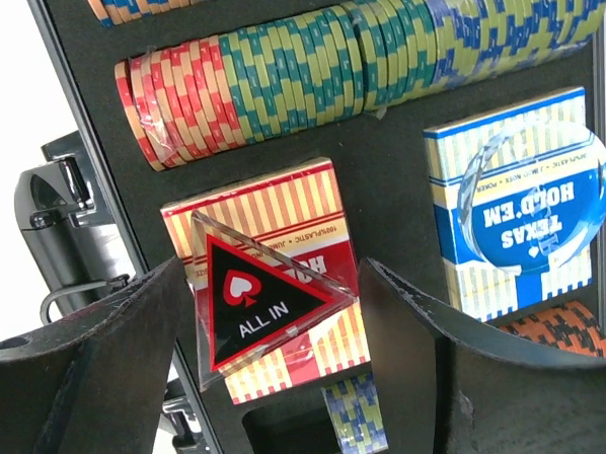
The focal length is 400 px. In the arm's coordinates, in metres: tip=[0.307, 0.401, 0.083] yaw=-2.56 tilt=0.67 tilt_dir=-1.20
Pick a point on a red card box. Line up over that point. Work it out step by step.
Red card box: pixel (261, 200)
Going straight down, the gripper lands at: (271, 267)
Gap right in the image ≈ -0.002 m
Gap up in the image ≈ 0.026 m
Image right, in the arm's axes = (cos(yaw), sin(yaw)) = (cos(-2.56), sin(-2.56)) = (-0.836, -0.549)
Image up, in the arm's axes = (-sin(yaw), cos(yaw)) = (0.549, -0.836)
Move = gap right × image right + gap up × image up = -0.002 × (-0.836, -0.549) + 0.026 × (0.549, -0.836) = (0.016, -0.021) m
New position = tip + move = (0.307, 0.401) + (0.016, -0.021) = (0.323, 0.380) m
Length of the move = √(0.016² + (-0.021)²) = 0.026 m
Already lined up (within 0.02 m)? 0.026 ≥ 0.02, so no
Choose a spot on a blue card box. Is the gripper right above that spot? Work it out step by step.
Blue card box: pixel (464, 150)
Going straight down, the gripper lands at: (271, 267)
Gap right in the image ≈ 0.075 m
Gap up in the image ≈ 0.044 m
Image right, in the arm's axes = (cos(yaw), sin(yaw)) = (cos(-2.56), sin(-2.56)) = (-0.836, -0.549)
Image up, in the arm's axes = (-sin(yaw), cos(yaw)) = (0.549, -0.836)
Move = gap right × image right + gap up × image up = 0.075 × (-0.836, -0.549) + 0.044 × (0.549, -0.836) = (-0.039, -0.078) m
New position = tip + move = (0.307, 0.401) + (-0.039, -0.078) = (0.268, 0.323) m
Length of the move = √((-0.039)² + (-0.078)²) = 0.087 m
Lined up (within 0.02 m)? 0.087 ≥ 0.02, so no
